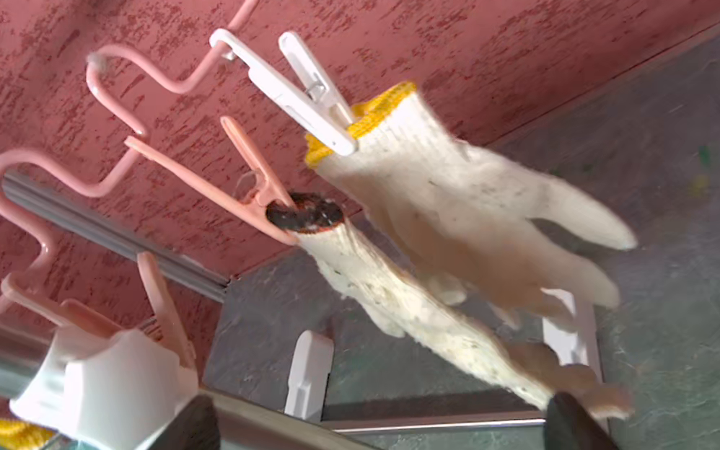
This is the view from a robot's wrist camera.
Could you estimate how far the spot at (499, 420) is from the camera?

0.463 m

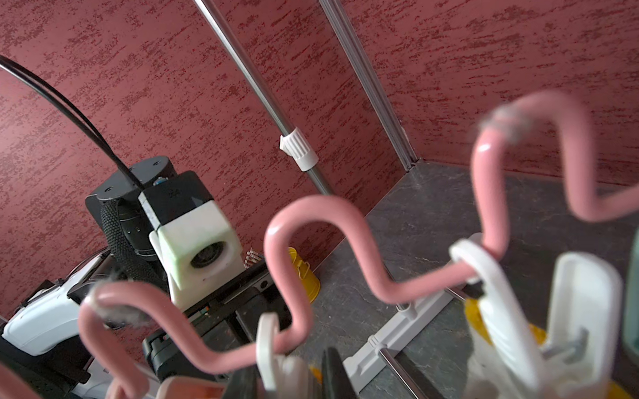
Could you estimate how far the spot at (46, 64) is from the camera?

0.534 m

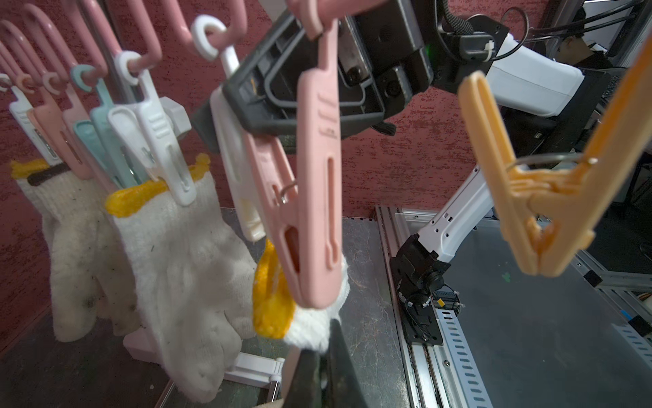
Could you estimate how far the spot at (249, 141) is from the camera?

0.074 m

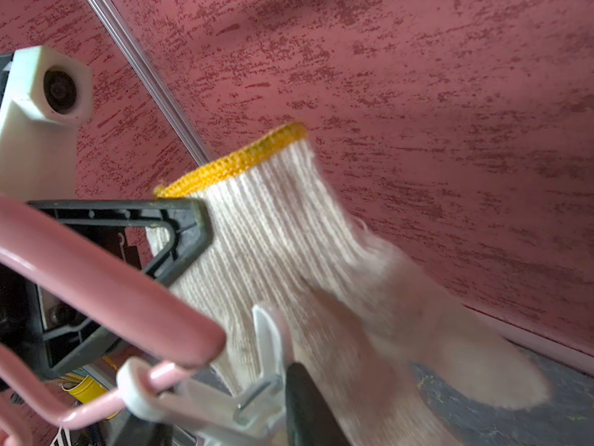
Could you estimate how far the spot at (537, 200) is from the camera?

0.372 m

